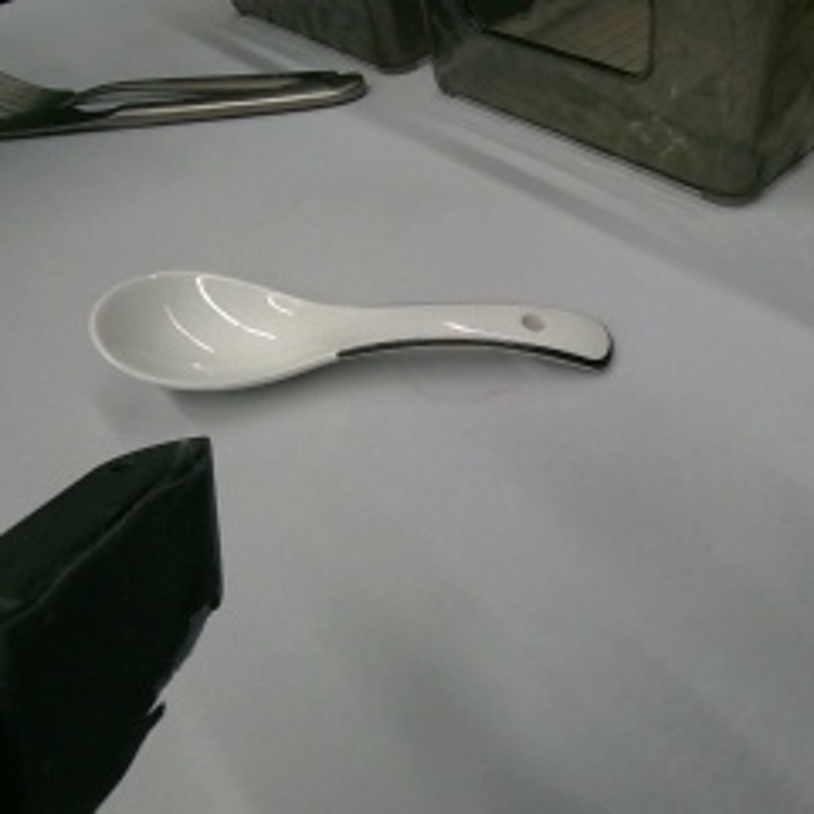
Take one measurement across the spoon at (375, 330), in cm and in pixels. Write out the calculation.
True size ≈ 13.2 cm
Edges: (93, 330), (605, 330)
Size in pixels = 605 − 93 = 512 px
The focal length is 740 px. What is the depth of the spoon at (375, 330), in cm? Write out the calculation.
Distance from the camera = focal length × true size ÷ size in pixels = 740 × 13.2 ÷ 512 = 19.1 cm
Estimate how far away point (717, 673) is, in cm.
13.1
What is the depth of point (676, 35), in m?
0.20
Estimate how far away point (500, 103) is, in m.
0.28
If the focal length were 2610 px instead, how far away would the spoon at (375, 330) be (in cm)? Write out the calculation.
Distance from the camera = focal length × true size ÷ size in pixels = 2610 × 13.2 ÷ 512 = 67.3 cm
